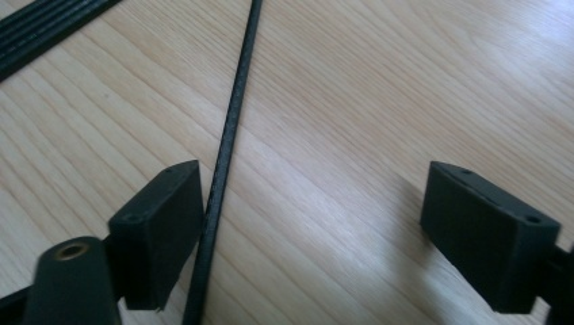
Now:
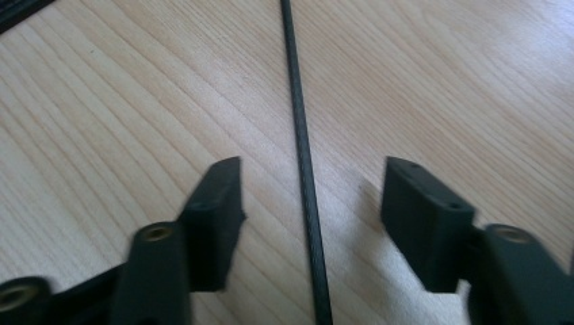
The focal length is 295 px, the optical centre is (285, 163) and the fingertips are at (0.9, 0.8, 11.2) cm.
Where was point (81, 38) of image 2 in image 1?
[93, 81]
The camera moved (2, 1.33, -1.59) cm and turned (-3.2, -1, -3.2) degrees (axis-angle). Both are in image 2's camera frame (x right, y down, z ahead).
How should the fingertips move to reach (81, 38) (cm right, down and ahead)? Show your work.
Match in image 1: (93, 81)
Lens distortion: small
Without the rotation = (93, 81) rotated by (3.2, 1, 3.2) degrees = (102, 53)
Parallax in x = 102 - 81 = 21 px
Pixels from centre = 102 - 285 = -183 px
Depth = (focal length × move right - pixels from centre × move ahead) / parallax = (295 × 2 - (-183) × (-1.59)) / 21 = (590 - 290.97) / 21 = 299.03 / 21 = 14.2 cm
Right of the camera = (x - centre x) × depth / focal length = (81 - 285) × 14.2 / 295 = -9.8 cm
Down from the camera = (y - centre y) × depth / focal length = (38 - 163) × 14.2 / 295 = -6.0 cm
Offset = (right, down, depth) - fingertips = (-9.8, -6.0, 14.2) - (0.9, 0.8, 11.2) = (-10.7, -6.8, 3.0) cm
Between the fingers? no
